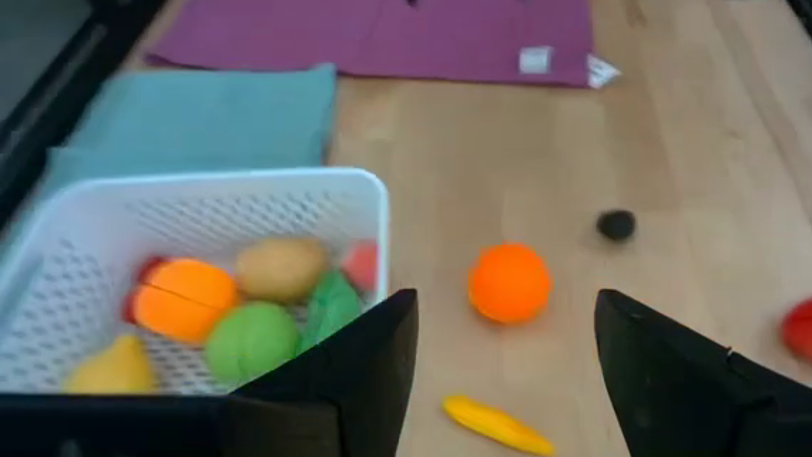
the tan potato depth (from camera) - 288 mm
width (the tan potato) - 54 mm
